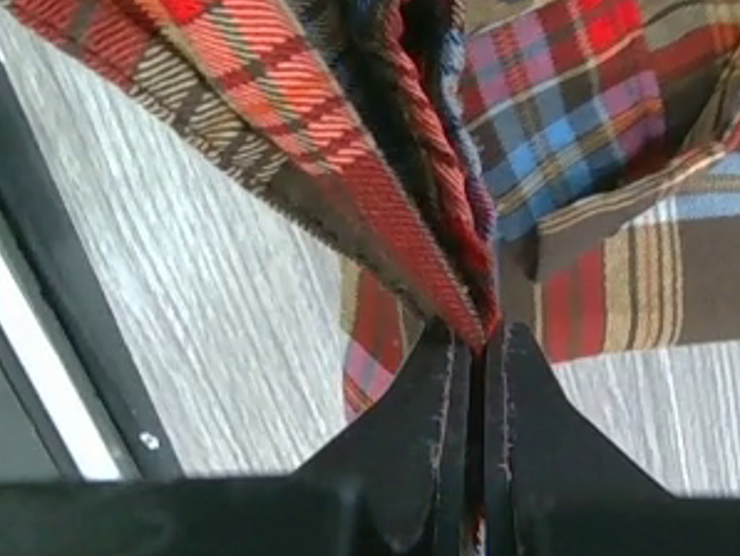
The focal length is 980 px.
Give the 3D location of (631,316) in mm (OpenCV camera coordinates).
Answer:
(81, 12, 294)

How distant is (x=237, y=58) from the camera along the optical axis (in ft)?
0.384

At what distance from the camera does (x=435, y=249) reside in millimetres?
127

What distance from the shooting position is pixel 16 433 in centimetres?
29.0

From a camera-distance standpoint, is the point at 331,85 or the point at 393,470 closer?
the point at 393,470

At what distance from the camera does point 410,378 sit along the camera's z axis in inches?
4.63

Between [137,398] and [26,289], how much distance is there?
1.77 inches

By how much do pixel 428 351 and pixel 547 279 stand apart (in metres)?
0.157

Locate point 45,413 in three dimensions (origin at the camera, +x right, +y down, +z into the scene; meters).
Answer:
(-0.091, 0.038, 0.292)

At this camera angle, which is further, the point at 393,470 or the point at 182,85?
the point at 182,85

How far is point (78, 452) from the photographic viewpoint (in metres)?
0.300

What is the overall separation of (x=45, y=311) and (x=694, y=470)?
213mm

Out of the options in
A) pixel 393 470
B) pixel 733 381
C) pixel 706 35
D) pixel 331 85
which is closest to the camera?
pixel 393 470

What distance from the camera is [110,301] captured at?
281 millimetres

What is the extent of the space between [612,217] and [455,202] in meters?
0.144

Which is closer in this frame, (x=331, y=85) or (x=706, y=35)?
(x=331, y=85)

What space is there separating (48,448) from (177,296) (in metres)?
0.058

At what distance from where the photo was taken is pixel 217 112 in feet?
0.408

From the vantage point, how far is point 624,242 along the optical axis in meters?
0.282

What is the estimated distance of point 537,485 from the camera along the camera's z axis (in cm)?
8.4

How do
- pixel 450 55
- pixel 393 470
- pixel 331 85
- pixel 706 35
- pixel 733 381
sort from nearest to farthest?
pixel 393 470 < pixel 331 85 < pixel 450 55 < pixel 706 35 < pixel 733 381

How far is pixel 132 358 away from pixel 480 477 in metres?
0.212

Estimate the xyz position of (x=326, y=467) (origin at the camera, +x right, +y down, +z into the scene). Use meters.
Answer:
(-0.004, 0.017, 0.091)
